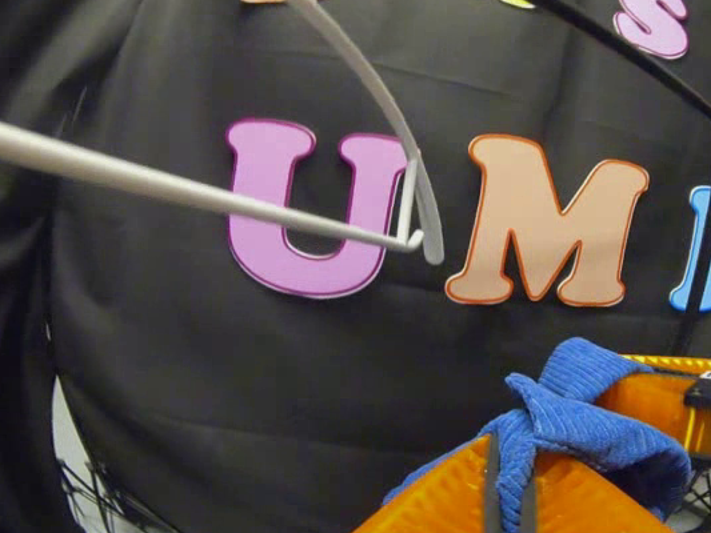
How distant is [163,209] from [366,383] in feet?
1.49

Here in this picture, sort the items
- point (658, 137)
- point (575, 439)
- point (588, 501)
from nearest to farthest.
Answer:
point (588, 501) < point (575, 439) < point (658, 137)

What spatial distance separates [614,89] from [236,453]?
1022mm

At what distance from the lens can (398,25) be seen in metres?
0.59

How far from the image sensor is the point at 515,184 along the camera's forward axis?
0.61 m

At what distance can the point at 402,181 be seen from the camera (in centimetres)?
63.8

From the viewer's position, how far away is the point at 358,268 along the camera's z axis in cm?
65.5

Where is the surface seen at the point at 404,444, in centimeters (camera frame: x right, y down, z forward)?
(6.5, 35.9, 70.1)

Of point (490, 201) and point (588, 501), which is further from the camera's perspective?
point (490, 201)

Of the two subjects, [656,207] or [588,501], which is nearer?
[588,501]

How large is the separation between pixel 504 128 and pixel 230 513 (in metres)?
0.99

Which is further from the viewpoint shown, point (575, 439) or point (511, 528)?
point (575, 439)

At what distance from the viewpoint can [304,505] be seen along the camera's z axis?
72.6 centimetres

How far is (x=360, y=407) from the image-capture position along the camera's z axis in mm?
687

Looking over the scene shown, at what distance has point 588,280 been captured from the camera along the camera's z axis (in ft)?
2.09

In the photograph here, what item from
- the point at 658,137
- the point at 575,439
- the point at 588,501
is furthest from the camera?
the point at 658,137

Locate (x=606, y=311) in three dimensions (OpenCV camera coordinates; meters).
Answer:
(0.437, 0.097, 0.655)

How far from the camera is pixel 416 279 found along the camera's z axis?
65.0 centimetres

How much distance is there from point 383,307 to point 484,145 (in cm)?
32.2

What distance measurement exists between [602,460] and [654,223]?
28.05 inches

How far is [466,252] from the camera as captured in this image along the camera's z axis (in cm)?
64.4

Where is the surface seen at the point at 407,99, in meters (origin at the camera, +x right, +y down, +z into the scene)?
(0.066, -0.292, 0.612)

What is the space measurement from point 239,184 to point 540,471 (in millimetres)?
630
